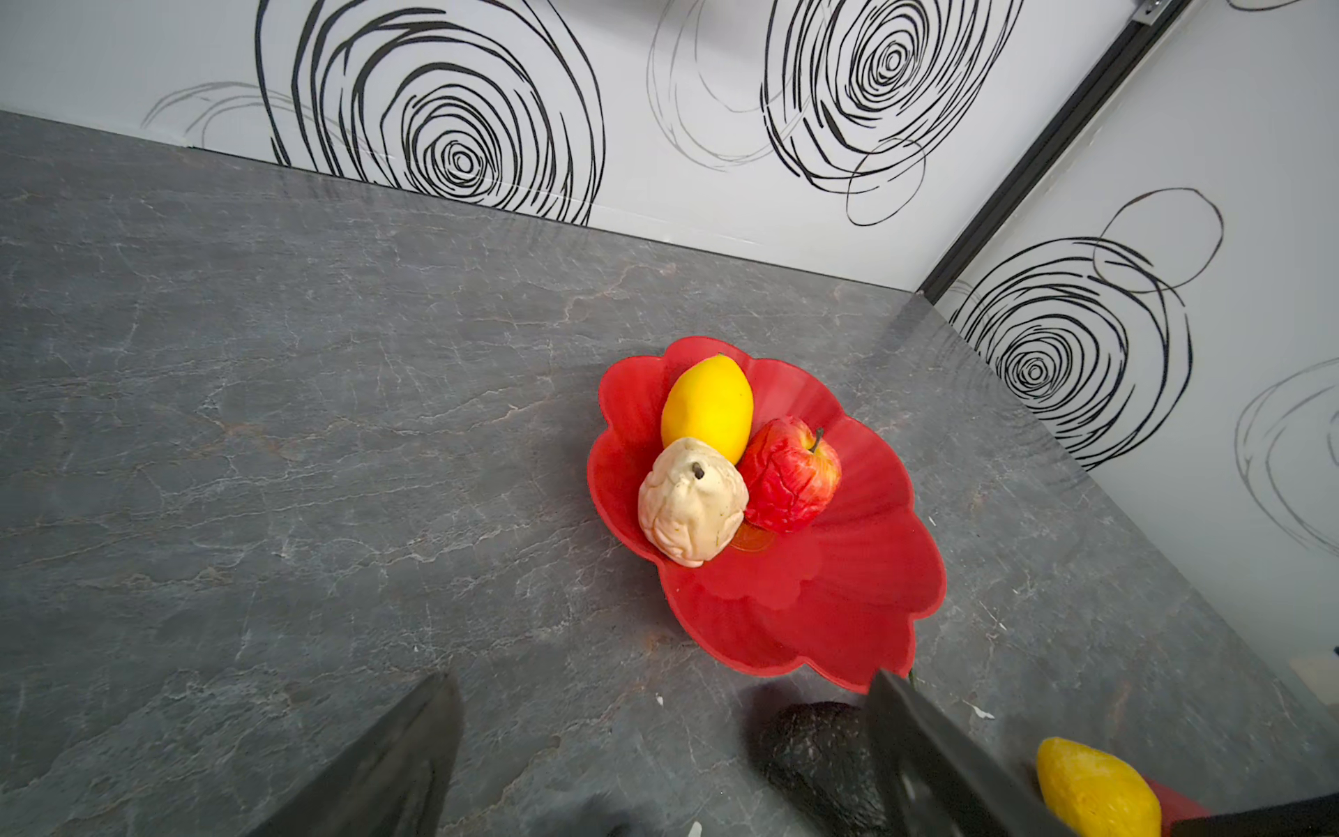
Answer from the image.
Question: How far away does the red flower-shaped fruit bowl sit from the point where this was shot? Roughly is fine. Reply in plain English.
Answer: Seen from the camera, the red flower-shaped fruit bowl lies at a depth of 317 mm.

Question: Would you say the red apple is wider than 100 mm? Answer yes or no.
Answer: No

Question: How far from the red flower-shaped fruit bowl at 820,600 is the yellow lemon at 708,405? Roughly is fine. Reply in plain English.
Answer: Taking depth into account, the yellow lemon at 708,405 and the red flower-shaped fruit bowl at 820,600 are 145 mm apart.

